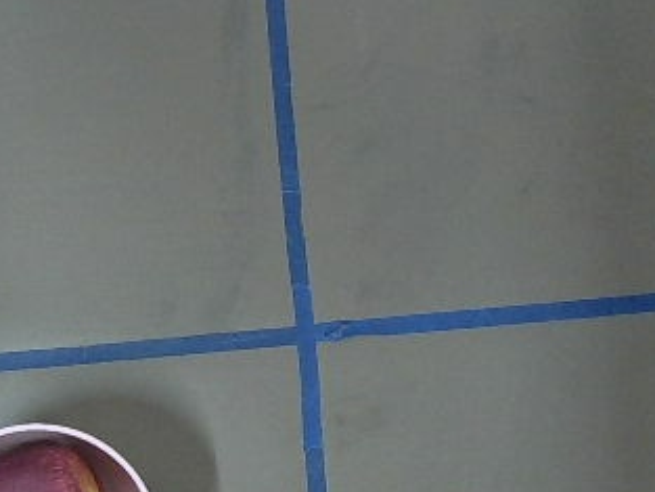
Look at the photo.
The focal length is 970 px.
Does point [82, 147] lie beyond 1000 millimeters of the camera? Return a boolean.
false
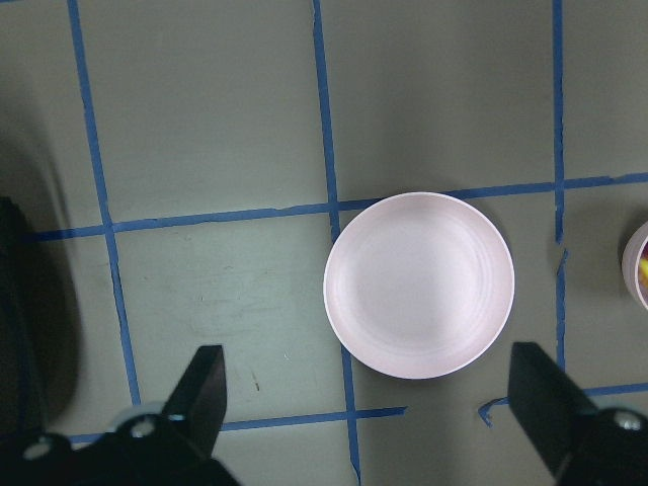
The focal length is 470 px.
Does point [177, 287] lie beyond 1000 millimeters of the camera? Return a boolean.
false
